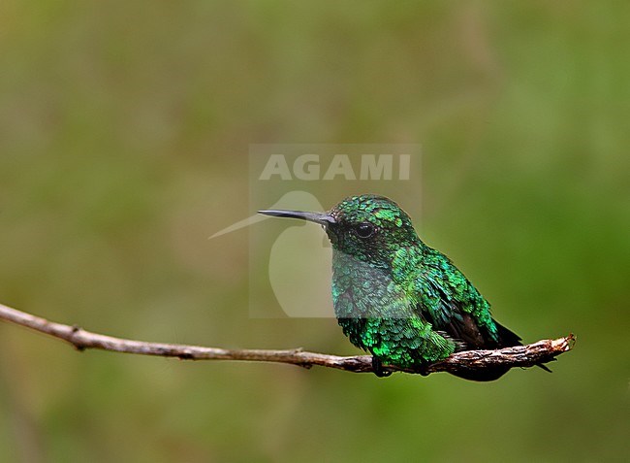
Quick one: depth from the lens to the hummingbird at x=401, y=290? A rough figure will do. about 24 cm
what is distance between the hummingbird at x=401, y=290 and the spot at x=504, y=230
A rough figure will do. about 7 cm
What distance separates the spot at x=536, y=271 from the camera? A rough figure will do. about 30 cm
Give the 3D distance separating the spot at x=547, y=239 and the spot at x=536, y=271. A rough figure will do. about 1 cm
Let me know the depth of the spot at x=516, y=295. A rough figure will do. about 29 cm
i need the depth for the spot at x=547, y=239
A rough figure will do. about 31 cm
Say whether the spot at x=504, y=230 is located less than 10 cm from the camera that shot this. no
